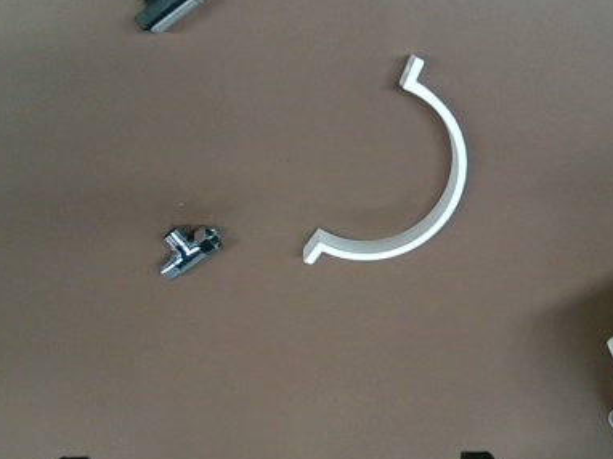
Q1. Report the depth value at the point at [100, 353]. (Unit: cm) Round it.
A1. Its depth is about 59 centimeters.

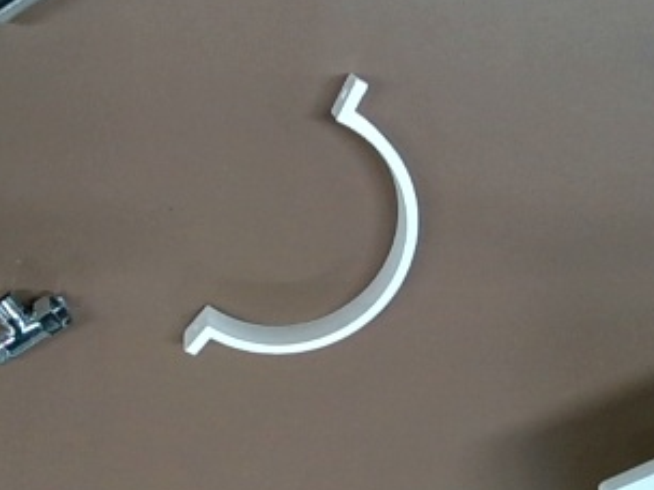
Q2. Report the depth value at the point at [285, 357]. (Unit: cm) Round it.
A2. Its depth is about 54 centimeters.

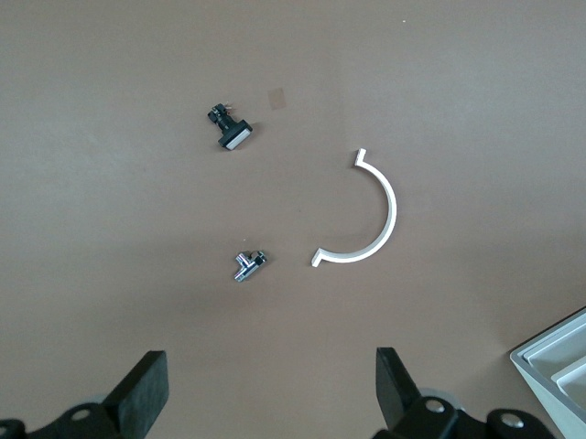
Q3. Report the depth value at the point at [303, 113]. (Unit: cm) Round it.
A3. Its depth is about 54 centimeters.

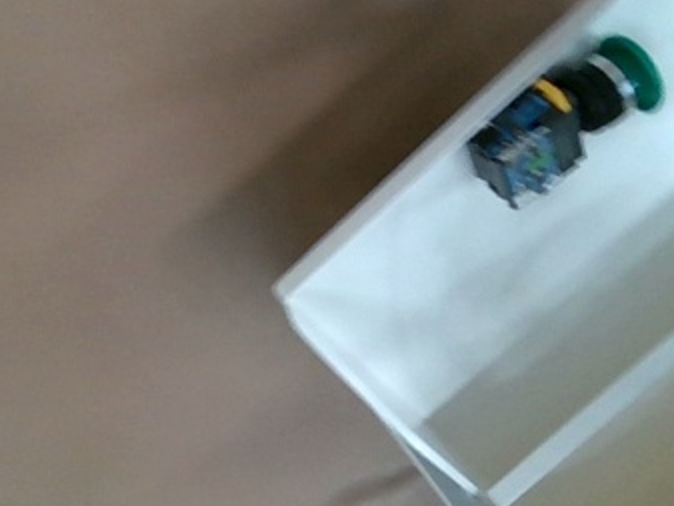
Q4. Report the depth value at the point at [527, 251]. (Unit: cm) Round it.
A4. Its depth is about 43 centimeters.

